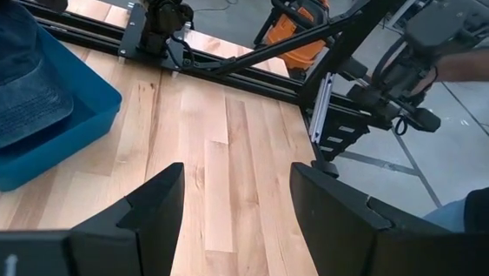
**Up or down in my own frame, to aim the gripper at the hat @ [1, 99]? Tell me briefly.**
You'd move down.

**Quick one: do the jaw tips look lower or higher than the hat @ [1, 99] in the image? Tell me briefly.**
The jaw tips are lower in the image.

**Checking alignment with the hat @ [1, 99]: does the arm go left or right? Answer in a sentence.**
In the photo, the hat @ [1, 99] is found to the left of the gripper.

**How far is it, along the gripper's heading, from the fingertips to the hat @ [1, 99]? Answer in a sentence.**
Along where the gripper points, the separation between its tips and the hat @ [1, 99] is 9.1 in.

